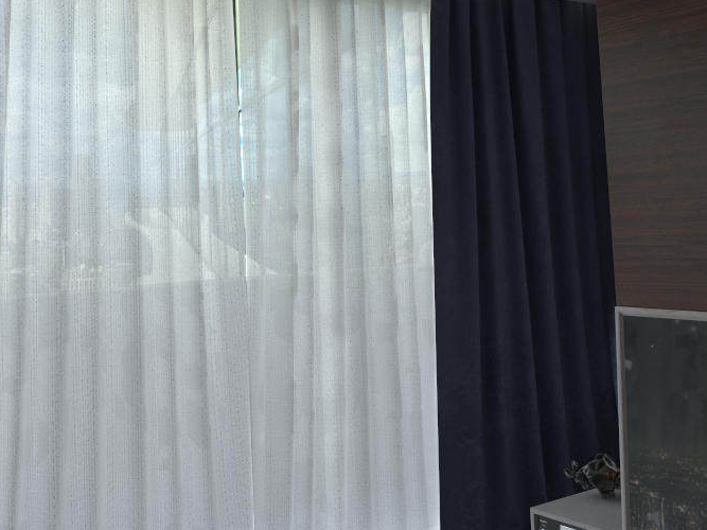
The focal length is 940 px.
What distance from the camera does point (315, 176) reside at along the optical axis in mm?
3787

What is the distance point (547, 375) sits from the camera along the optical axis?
4.45 m

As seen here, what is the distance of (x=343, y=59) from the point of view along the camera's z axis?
12.6 feet

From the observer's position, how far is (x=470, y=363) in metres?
4.16

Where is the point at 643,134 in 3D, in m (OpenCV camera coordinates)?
(0.89, -0.40, 2.83)

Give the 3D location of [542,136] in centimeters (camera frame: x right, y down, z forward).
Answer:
(90, -61, 440)

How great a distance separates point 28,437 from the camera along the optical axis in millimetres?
3157

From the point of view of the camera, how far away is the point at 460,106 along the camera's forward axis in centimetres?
415

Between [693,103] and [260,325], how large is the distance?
69.6 inches

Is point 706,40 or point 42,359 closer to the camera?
point 706,40

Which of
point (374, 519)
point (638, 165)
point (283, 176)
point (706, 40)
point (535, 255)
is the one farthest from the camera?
point (535, 255)

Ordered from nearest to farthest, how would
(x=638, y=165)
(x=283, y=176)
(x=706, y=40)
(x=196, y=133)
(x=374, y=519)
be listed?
(x=706, y=40) → (x=638, y=165) → (x=196, y=133) → (x=283, y=176) → (x=374, y=519)

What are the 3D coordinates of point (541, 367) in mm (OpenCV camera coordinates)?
(871, 467, 4466)

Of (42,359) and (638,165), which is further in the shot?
(42,359)

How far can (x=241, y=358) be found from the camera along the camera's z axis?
3.56 m

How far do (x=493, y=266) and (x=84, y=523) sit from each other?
2004 millimetres

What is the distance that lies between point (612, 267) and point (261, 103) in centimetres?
212

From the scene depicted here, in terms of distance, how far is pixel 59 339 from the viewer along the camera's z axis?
3.13m

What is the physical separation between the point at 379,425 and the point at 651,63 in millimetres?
1898

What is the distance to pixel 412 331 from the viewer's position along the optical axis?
13.2 ft

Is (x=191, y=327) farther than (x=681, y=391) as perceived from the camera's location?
Yes

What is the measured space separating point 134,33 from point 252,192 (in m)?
0.75

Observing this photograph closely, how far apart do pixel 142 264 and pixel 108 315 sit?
21 centimetres
